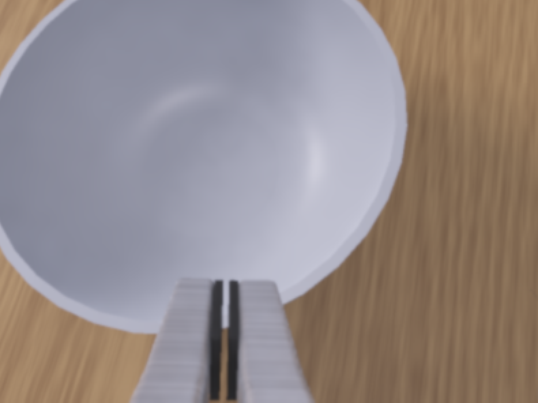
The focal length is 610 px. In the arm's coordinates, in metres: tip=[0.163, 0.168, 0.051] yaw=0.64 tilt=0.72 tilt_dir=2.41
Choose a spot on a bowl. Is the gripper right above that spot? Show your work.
Bowl: at (191, 134)
Where the gripper would land if lowered straight down: (269, 362)
Gap right in the picture ~ -0.027 m
Gap up in the picture ~ 0.080 m
Picture right, in the arm's axes = (cos(yaw), sin(yaw)) = (cos(0.64), sin(0.64)) = (0.802, 0.597)
Picture up, in the arm's axes = (-sin(yaw), cos(yaw)) = (-0.597, 0.802)
Move = gap right * picture right + gap up * picture up = -0.027 * (0.802, 0.597) + 0.080 * (-0.597, 0.802) = (-0.069, 0.048) m
New position = tip + move = (0.163, 0.168) + (-0.069, 0.048) = (0.094, 0.216) m
Length of the move = sqrt((-0.069)**2 + 0.048**2) = 0.084 m
Lined up (within 0.02 m)? 0.084 >= 0.02, so no
